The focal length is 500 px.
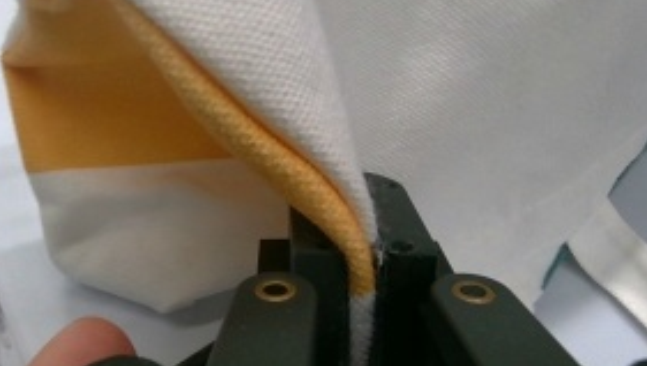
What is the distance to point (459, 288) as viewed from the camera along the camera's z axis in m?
0.074

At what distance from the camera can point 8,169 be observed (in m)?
0.193

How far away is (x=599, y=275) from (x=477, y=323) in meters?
0.158

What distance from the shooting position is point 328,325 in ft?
0.269

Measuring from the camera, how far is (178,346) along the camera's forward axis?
153 mm

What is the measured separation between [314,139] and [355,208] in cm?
1.4

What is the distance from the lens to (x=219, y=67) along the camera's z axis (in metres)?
0.071

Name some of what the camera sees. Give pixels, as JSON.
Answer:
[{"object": "tote bag", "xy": [519, 70]}]

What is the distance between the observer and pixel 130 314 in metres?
0.158

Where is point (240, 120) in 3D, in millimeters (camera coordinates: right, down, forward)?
(-13, -9, 75)

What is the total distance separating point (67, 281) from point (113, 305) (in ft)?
0.060

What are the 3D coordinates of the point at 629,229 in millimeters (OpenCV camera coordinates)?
(124, 19, 210)

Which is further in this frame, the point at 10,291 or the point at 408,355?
the point at 10,291

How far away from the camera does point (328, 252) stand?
80 millimetres

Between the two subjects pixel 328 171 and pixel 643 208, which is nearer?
pixel 328 171

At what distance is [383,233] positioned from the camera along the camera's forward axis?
8.6cm

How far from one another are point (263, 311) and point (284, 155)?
2.4 centimetres

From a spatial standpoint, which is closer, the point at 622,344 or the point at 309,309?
the point at 309,309
